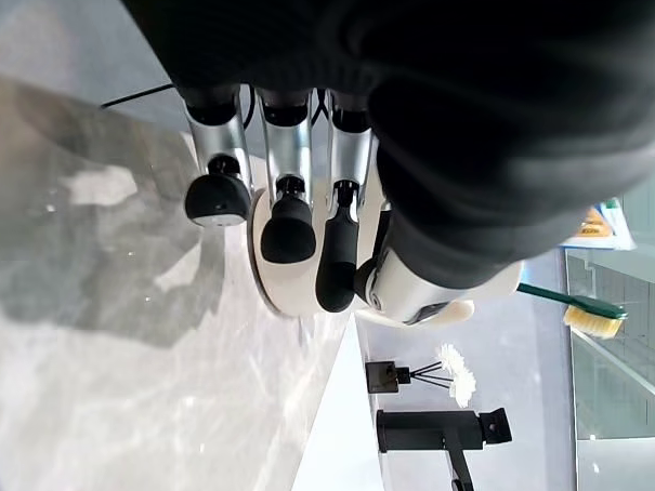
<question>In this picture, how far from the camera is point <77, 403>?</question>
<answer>Around 9.2 centimeters.</answer>
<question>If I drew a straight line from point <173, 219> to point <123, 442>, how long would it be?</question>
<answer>Around 8.0 centimeters.</answer>
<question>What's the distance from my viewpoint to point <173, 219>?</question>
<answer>Around 13.8 centimeters.</answer>
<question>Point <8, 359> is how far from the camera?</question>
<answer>Around 8.1 centimeters.</answer>
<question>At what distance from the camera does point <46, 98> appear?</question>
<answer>Around 9.9 centimeters.</answer>
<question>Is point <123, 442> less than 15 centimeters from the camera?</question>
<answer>Yes.</answer>
